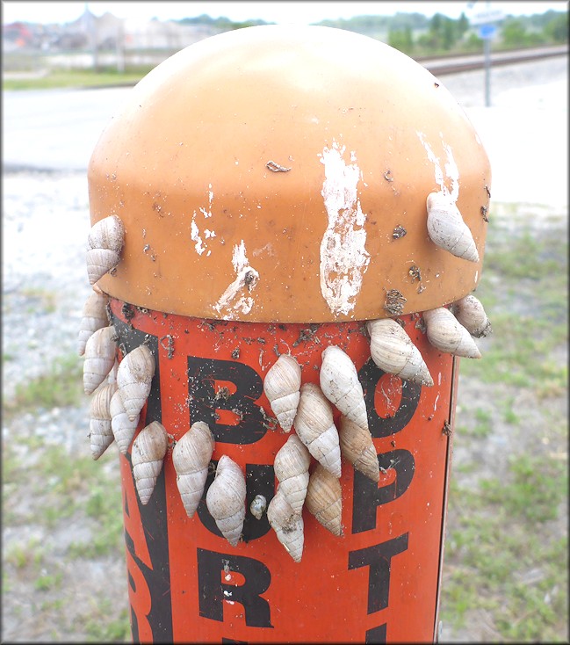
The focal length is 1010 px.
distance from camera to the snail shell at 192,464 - 10 in
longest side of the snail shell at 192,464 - 1 in
